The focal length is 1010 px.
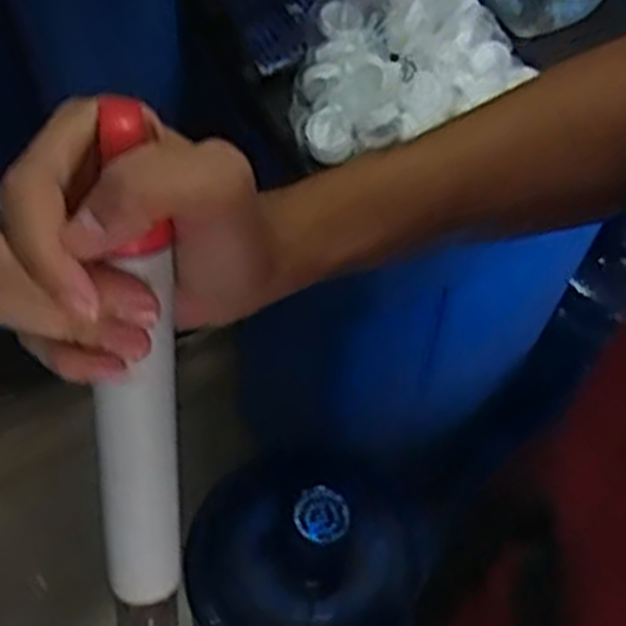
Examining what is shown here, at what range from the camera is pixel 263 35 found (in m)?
0.762

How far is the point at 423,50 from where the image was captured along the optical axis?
0.723 meters

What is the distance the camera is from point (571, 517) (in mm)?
391

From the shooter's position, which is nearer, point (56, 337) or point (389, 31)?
point (56, 337)

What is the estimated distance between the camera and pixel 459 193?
0.389m

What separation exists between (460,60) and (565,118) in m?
0.340

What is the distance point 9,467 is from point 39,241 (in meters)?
1.205

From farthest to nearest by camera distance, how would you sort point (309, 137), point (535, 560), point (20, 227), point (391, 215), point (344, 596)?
point (344, 596) > point (309, 137) > point (535, 560) > point (391, 215) > point (20, 227)

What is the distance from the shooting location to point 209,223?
31.5 cm

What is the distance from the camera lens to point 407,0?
2.379 ft

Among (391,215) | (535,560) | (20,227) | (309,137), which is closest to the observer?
(20,227)

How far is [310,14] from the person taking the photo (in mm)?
745

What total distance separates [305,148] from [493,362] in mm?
393

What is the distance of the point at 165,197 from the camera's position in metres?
0.300

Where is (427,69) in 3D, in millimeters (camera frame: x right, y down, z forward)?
(81, -173, 714)

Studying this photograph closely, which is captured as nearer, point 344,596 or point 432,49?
point 432,49

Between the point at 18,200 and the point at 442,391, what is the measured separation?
728 millimetres

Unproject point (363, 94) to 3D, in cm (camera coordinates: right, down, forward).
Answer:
(3.6, -15.5, 71.6)

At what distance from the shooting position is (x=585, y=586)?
1.204 feet

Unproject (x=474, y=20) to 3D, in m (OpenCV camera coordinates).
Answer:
(0.119, -0.216, 0.740)

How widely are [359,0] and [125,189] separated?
1.631ft

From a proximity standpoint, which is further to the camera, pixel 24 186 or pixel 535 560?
pixel 535 560

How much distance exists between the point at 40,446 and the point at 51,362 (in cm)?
115.3
